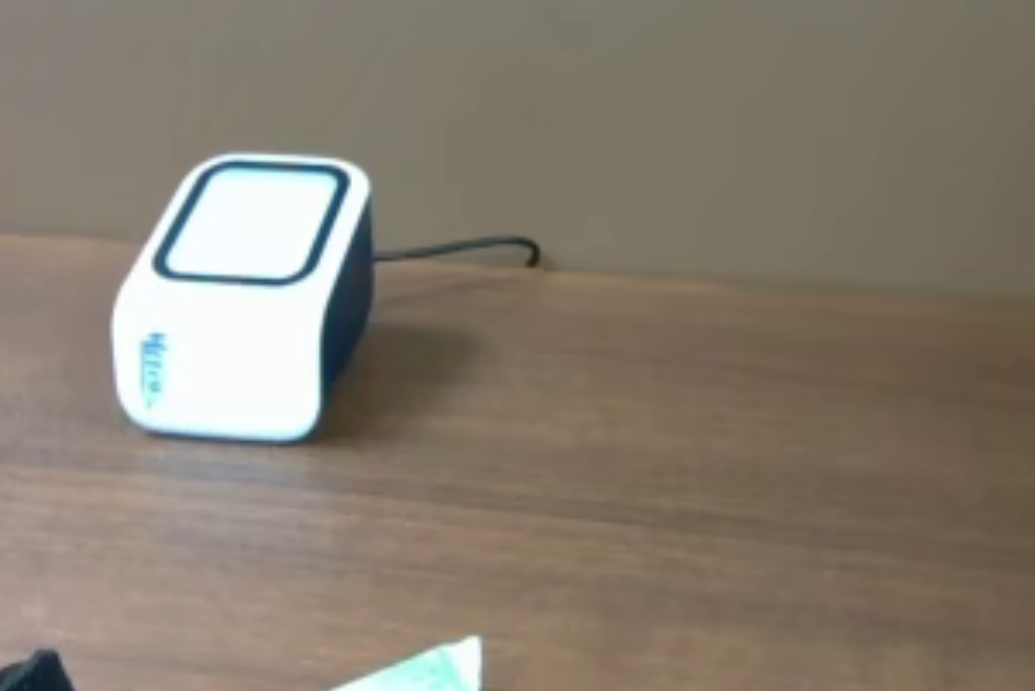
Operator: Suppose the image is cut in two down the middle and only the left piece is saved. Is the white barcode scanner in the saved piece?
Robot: yes
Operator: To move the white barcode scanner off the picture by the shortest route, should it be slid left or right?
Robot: left
